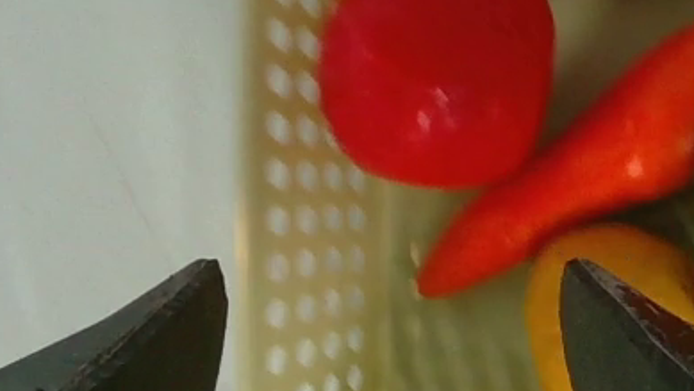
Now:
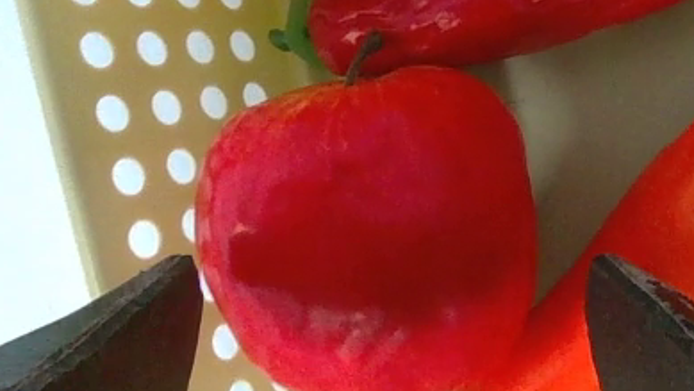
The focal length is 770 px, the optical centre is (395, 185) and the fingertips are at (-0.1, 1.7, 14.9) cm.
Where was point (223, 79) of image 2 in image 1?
out of view
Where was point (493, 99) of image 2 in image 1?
[546, 1]
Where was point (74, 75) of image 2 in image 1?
out of view
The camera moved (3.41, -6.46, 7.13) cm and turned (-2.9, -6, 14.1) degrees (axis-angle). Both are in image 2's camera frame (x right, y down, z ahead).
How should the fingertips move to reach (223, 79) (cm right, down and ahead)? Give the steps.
Same point in image 1: out of view, so can't triangulate
Depth by eye ≈ 20.3 cm
Right of the camera = (x - centre x) × depth / focal length = (223 - 395) × 20.3 / 770 = -4.5 cm
Down from the camera = (y - centre y) × depth / focal length = (79 - 185) × 20.3 / 770 = -2.8 cm
From the fingertips = (right, down, depth) - fingertips = (-4.5, -2.8, 20.3) - (-0.1, 1.7, 14.9) = (-4.4, -4.5, 5.4) cm
If I closed now, would that point be between the fingertips? no
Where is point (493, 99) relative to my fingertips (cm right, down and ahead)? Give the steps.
Same point in image 1: (546, 1)
Lens distortion: small
With the camera's turn undone = (546, 1) rotated by (2.9, 6, -14.1) degrees = (577, -88)
Shift in y = -88 - 99 = -187 px
Pixels from centre = -88 - 185 = -273 px
Depth = (focal length × move down - pixels from centre × move ahead) / shift = (770 × (-6.46) - (-273) × 7.13) / (-187) = (-4974.2 - (-1946.49)) / (-187) = -3027.71 / (-187) = 16.2 cm
Right of the camera = (x - centre x) × depth / focal length = (493 - 395) × 16.2 / 770 = 2.1 cm
Down from the camera = (y - centre y) × depth / focal length = (99 - 185) × 16.2 / 770 = -1.8 cm
From the fingertips = (right, down, depth) - fingertips = (2.1, -1.8, 16.2) - (-0.1, 1.7, 14.9) = (2.2, -3.5, 1.3) cm
If I closed now, would that point be between the fingertips? no
